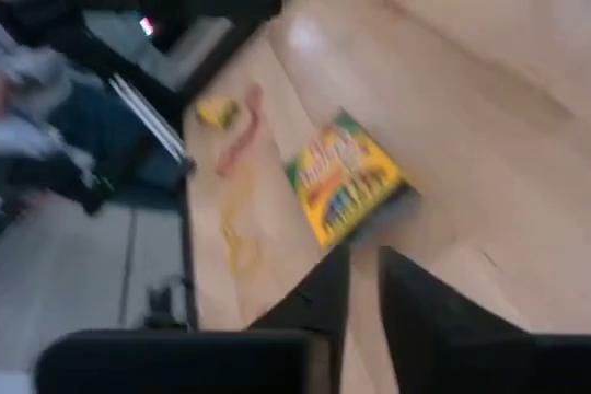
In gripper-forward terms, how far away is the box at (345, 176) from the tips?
About 15.1 cm.
